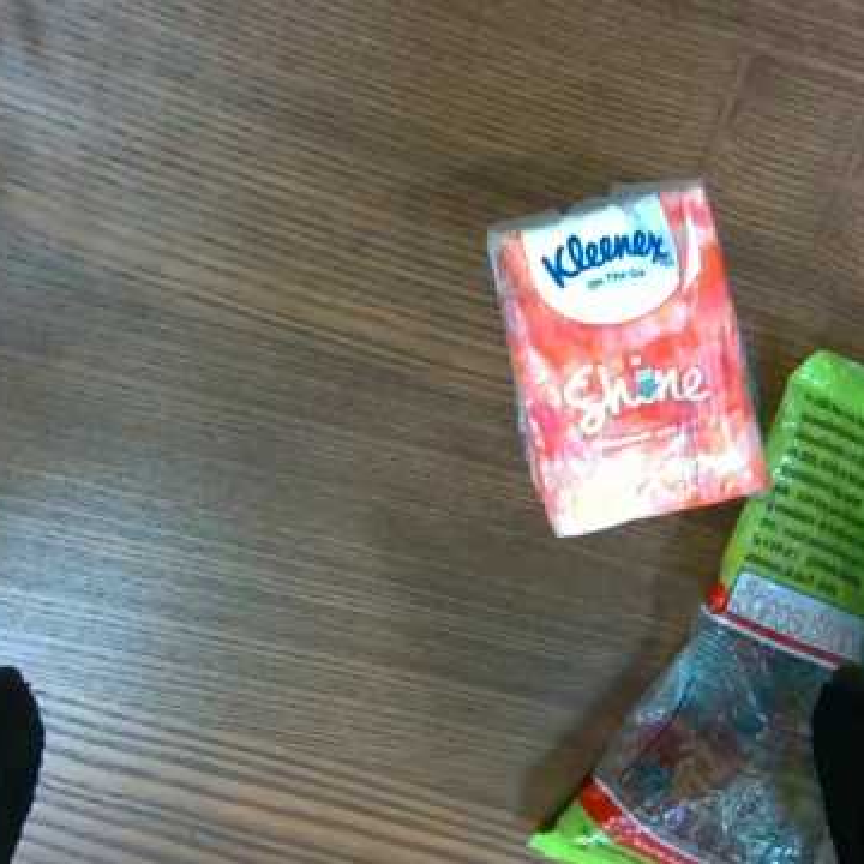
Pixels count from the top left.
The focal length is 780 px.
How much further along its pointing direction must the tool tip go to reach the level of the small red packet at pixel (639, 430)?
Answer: about 9.1 cm
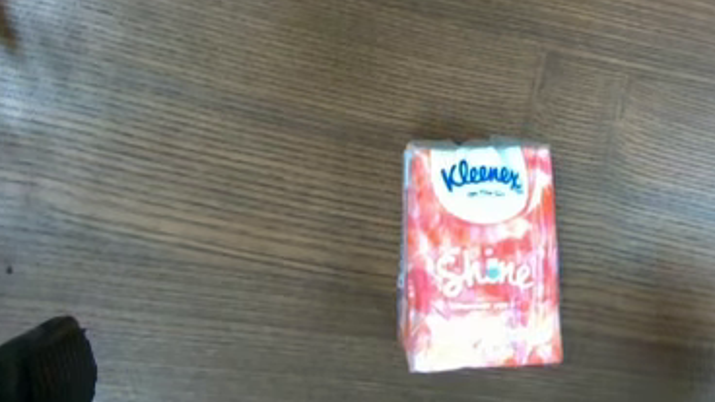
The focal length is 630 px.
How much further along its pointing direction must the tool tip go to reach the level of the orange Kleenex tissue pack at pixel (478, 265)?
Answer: about 9.5 cm
